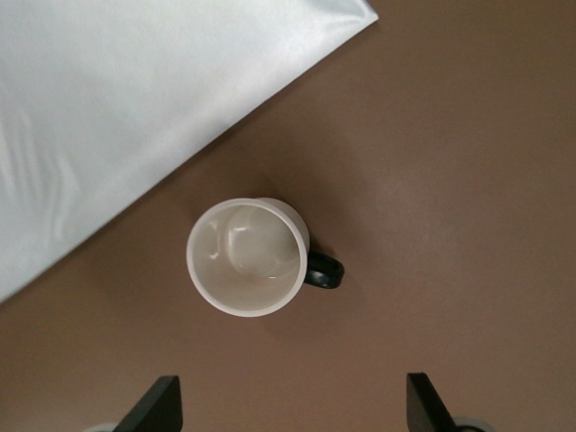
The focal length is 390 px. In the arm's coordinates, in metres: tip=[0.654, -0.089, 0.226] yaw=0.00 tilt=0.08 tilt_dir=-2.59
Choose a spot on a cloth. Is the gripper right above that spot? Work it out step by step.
Cloth: at (118, 89)
Spot straight below the gripper: (317, 283)
Error right in the image ≈ -0.194 m
Error up in the image ≈ 0.174 m
Image right, in the arm's axes = (cos(yaw), sin(yaw)) = (cos(0.00), sin(0.00)) = (1.000, 0.000)
Image up, in the arm's axes = (-sin(yaw), cos(yaw)) = (0.000, 1.000)
Move = error right × image right + error up × image up = -0.194 × (1.000, 0.000) + 0.174 × (0.000, 1.000) = (-0.194, 0.174) m
New position = tip + move = (0.654, -0.089) + (-0.194, 0.174) = (0.460, 0.085) m
Length of the move = √((-0.194)² + 0.174²) = 0.261 m
Lined up (within 0.02 m)? 0.261 ≥ 0.02, so no
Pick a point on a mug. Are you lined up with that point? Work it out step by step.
Mug: at (246, 256)
Spot straight below the gripper: (317, 283)
Error right in the image ≈ -0.075 m
Error up in the image ≈ 0.009 m
Image right, in the arm's axes = (cos(yaw), sin(yaw)) = (cos(0.00), sin(0.00)) = (1.000, 0.000)
Image up, in the arm's axes = (-sin(yaw), cos(yaw)) = (0.000, 1.000)
Move = error right × image right + error up × image up = -0.075 × (1.000, 0.000) + 0.009 × (0.000, 1.000) = (-0.075, 0.009) m
New position = tip + move = (0.654, -0.089) + (-0.075, 0.009) = (0.579, -0.080) m
Length of the move = √((-0.075)² + 0.009²) = 0.076 m
Lined up (within 0.02 m)? 0.076 ≥ 0.02, so no
